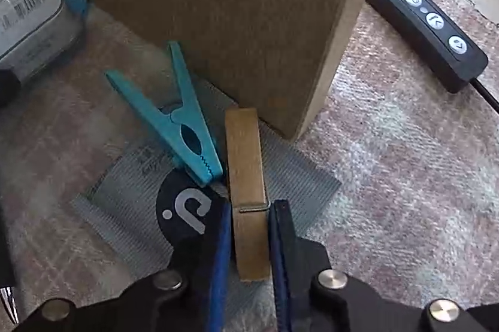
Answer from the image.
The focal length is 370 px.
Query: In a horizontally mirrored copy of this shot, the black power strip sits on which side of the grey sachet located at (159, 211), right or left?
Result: Left.
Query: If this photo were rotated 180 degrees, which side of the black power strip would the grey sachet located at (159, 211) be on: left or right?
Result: Right.
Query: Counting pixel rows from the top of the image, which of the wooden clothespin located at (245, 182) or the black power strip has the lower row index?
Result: The black power strip.
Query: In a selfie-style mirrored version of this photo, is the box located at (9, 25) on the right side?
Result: Yes.
